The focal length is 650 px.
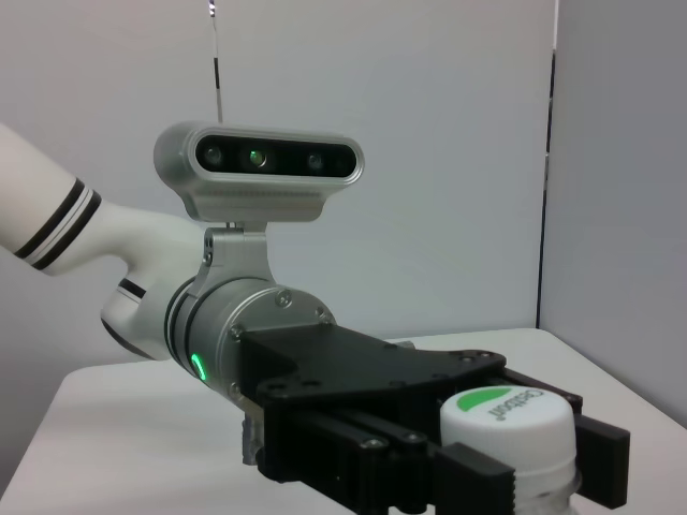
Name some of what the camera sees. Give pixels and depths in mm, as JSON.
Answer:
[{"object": "bottle", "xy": [505, 440], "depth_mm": 143}]

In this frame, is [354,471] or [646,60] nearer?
[354,471]

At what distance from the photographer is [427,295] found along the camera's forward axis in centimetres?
82.9

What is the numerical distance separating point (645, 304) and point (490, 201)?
0.744ft

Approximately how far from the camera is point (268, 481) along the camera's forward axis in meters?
0.527

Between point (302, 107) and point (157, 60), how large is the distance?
0.161 meters

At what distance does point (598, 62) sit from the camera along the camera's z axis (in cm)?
71.0

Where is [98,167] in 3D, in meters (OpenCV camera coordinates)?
(-0.274, -0.099, 0.711)

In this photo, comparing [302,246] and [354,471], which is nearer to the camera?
[354,471]

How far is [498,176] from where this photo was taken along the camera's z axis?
31.85 inches

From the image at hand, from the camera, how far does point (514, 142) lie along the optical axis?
801mm

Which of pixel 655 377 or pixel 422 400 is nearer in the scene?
pixel 422 400

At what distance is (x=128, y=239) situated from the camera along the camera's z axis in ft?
1.416

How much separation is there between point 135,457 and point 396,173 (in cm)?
42.4

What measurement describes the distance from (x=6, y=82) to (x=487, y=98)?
20.77 inches

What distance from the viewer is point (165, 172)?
28.3cm

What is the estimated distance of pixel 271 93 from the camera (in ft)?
2.384

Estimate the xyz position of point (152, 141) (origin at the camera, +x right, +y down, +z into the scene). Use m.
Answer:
(-0.216, -0.129, 0.716)
